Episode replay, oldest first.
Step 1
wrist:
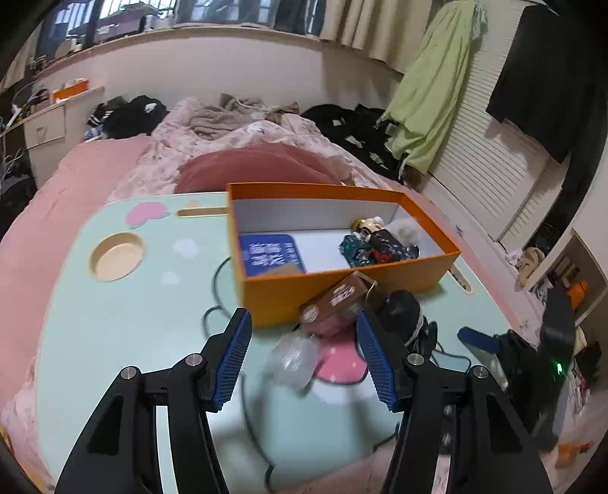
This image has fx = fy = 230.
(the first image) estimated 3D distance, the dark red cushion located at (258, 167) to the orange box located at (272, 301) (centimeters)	26.8
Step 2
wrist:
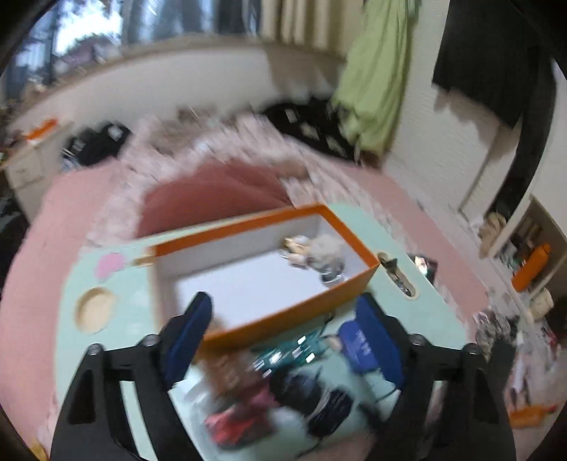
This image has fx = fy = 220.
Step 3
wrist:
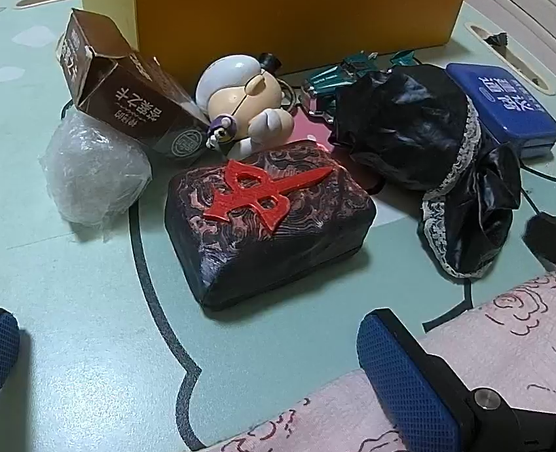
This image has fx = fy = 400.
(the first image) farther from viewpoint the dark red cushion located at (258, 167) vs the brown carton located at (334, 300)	dark red cushion
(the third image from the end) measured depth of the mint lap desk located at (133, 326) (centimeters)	15.4
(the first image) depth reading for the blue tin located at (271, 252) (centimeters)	21.9
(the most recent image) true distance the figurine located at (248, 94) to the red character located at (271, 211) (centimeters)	5.4
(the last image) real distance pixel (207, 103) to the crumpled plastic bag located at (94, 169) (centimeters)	5.3
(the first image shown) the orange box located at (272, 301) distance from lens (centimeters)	16.4
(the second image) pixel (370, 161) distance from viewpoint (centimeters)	108.9
